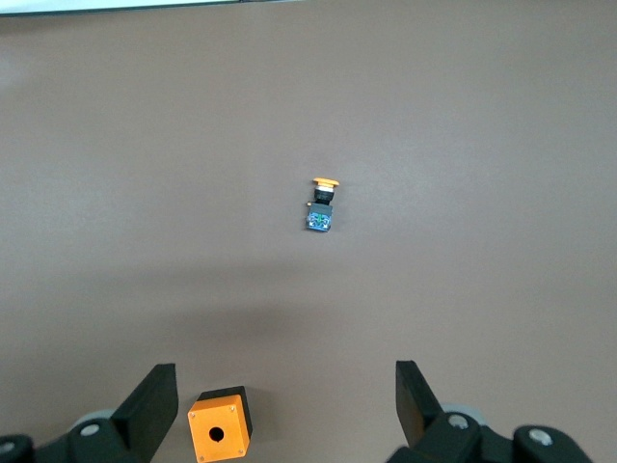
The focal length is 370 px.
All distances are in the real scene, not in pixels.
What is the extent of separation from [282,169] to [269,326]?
9.72 inches

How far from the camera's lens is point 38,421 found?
0.605 meters

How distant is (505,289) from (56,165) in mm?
731

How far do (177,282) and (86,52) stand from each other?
386 millimetres

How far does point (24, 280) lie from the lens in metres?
0.594

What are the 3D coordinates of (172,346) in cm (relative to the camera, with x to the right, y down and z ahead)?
(-22.2, 18.2, 59.4)

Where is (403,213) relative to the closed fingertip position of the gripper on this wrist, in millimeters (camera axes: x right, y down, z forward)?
(153, -89, 410)

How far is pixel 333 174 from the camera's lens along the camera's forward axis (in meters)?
0.574

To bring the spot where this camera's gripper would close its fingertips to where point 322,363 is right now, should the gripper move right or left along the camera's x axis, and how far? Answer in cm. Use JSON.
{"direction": "right", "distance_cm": 2.9}

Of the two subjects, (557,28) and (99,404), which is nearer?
(557,28)

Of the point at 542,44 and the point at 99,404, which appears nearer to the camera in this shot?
the point at 542,44

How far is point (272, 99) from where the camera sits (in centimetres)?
57.1

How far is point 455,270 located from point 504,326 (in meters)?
0.117

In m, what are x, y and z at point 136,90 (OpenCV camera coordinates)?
(-0.272, -0.222, 0.576)

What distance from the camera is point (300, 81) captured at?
1.865ft

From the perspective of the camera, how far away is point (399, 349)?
1.915ft

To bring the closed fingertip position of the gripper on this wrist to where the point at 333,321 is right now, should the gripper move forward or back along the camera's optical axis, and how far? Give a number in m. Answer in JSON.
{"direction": "forward", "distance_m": 0.421}

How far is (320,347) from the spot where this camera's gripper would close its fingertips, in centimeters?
44.1

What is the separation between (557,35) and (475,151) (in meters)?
0.210

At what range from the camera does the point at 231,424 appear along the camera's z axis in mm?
534

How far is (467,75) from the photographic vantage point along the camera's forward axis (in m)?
0.561

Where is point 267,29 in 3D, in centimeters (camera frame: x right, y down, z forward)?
(-6.6, -31.1, 56.6)

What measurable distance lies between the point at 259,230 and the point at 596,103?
0.544 meters

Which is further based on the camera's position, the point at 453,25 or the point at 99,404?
the point at 99,404

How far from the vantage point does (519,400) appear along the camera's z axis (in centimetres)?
58.1
